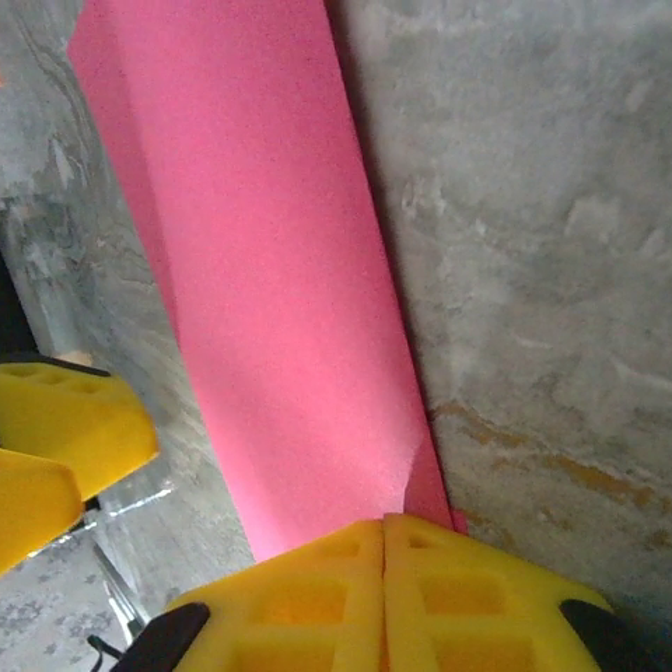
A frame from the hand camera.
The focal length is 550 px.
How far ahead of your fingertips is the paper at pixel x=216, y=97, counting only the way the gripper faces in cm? around 4 centimetres
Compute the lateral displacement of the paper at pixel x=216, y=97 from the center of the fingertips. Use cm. 3 centimetres left
